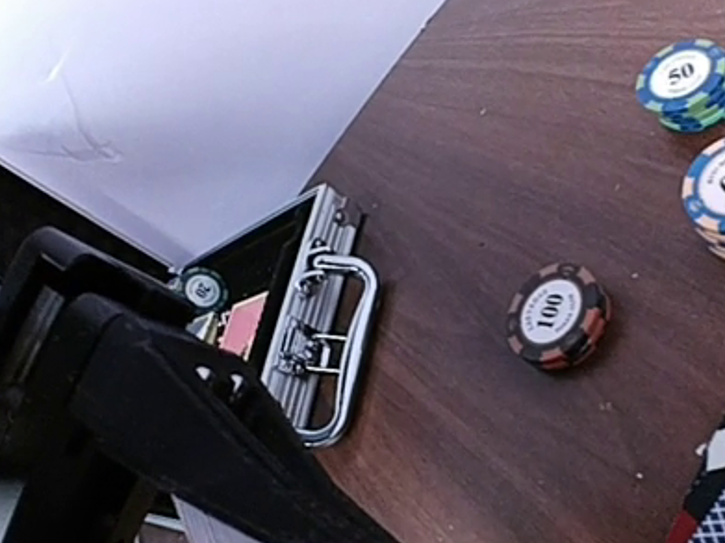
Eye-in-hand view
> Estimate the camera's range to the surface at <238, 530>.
Approximately 10.3 cm.
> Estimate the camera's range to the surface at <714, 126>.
Approximately 21.3 cm.
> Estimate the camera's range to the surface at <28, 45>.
Approximately 42.9 cm.
